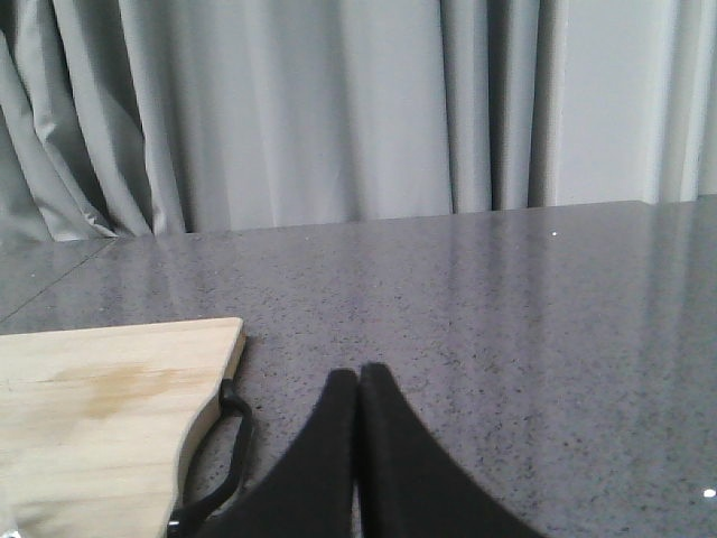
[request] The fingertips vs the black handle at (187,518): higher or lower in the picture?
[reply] higher
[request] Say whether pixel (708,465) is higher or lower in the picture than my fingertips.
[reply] lower
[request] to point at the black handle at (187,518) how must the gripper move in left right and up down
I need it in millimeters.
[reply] left 70; down 106
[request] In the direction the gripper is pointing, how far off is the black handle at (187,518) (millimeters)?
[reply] 74
